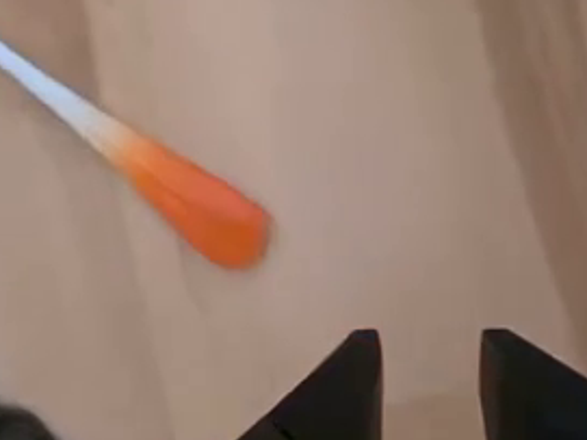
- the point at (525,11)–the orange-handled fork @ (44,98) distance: 13.7 centimetres
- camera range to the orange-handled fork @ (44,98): 20.8 centimetres
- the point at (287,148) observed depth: 19.7 centimetres
